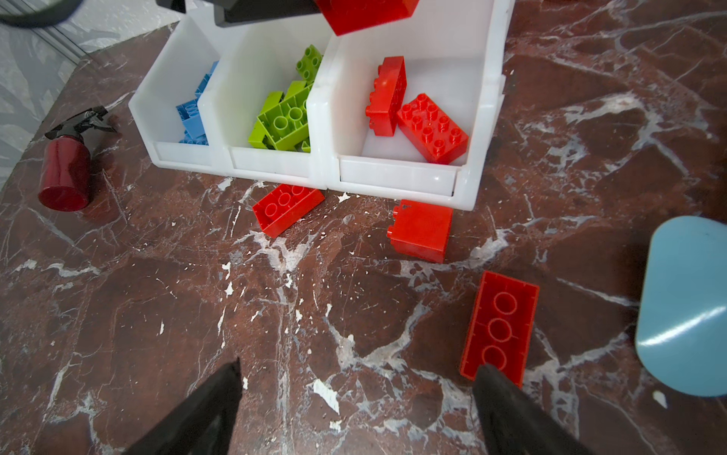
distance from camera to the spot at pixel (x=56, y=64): 24.1 in.
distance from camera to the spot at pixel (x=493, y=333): 6.3 in.
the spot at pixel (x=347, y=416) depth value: 7.3 in.
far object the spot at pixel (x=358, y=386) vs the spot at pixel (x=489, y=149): The spot at pixel (x=489, y=149).
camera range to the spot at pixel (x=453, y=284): 7.7 in.
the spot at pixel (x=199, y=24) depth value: 12.6 in.
